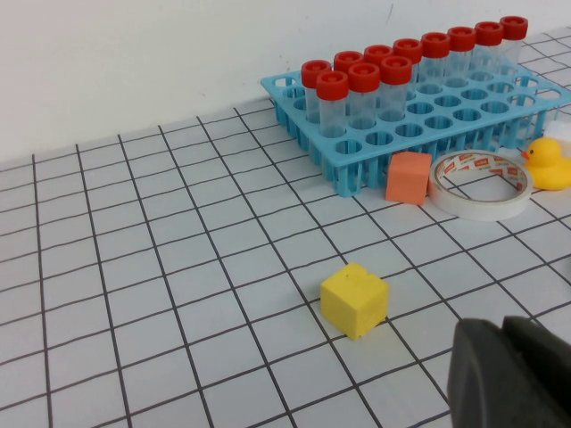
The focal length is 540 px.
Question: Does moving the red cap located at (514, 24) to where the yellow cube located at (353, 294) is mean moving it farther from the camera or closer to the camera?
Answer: closer

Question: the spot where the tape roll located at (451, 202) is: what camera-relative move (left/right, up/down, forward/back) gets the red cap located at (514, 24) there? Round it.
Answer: left by 9 cm, down by 19 cm, back by 9 cm

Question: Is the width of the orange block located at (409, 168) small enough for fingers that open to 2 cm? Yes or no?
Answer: no

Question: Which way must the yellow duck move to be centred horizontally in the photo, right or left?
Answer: left

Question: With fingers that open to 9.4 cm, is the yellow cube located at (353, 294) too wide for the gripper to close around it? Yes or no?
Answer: no

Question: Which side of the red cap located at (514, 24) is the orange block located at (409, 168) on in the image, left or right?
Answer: left

